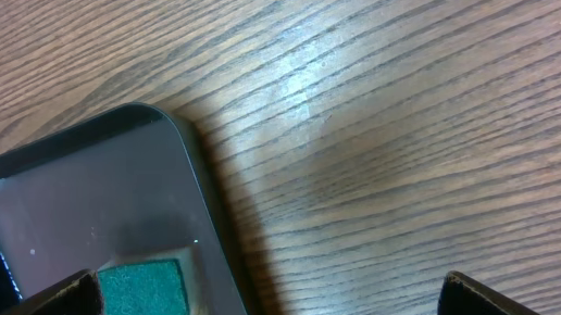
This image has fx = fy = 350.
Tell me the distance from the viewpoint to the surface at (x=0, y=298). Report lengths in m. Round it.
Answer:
0.24 meters
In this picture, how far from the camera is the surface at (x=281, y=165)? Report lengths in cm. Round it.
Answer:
21 centimeters
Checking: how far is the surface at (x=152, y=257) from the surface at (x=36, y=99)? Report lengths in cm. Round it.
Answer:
13 centimeters
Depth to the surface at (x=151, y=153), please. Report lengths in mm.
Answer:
217 millimeters
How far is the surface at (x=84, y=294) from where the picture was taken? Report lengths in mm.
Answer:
85 millimeters
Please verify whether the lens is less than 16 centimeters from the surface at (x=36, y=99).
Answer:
No
